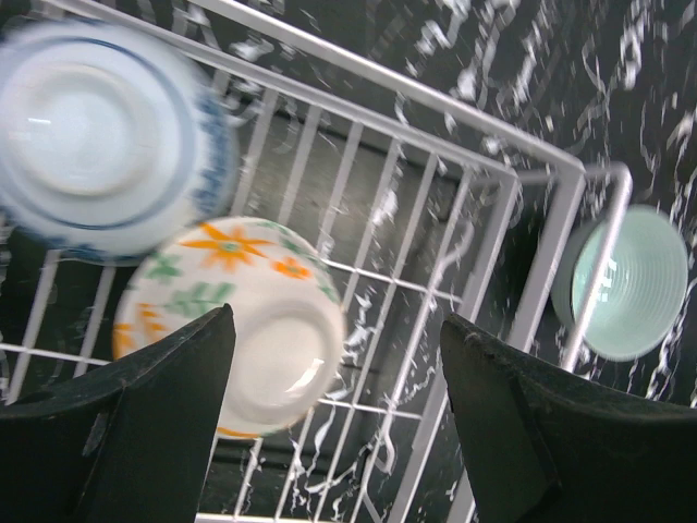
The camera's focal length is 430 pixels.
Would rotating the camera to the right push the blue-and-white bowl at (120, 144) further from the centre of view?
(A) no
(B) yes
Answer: B
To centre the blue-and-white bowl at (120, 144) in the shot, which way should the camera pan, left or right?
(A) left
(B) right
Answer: A
